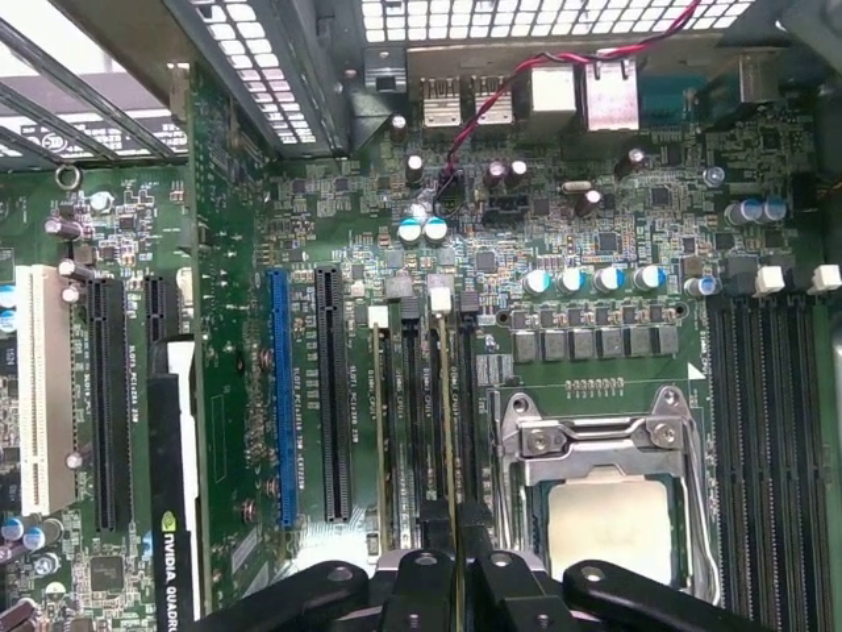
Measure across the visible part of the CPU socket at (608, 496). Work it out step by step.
Actual size: about 7.5 cm
Edges: (495, 500), (703, 494)
Size in the image = sqrt((703 - 495)^2 + (500 - 494)^2) = 208 px
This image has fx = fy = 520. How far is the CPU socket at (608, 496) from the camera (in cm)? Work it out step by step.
Distance from the camera = focal length * actual size / size in the image = 520 * 7.5 / 208 = 18.8 cm
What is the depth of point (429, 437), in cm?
19.1
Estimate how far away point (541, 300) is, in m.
0.193
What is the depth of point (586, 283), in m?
0.194
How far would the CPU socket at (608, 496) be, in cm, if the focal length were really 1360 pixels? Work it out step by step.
Distance from the camera = focal length * actual size / size in the image = 1360 * 7.5 / 208 = 49.0 cm
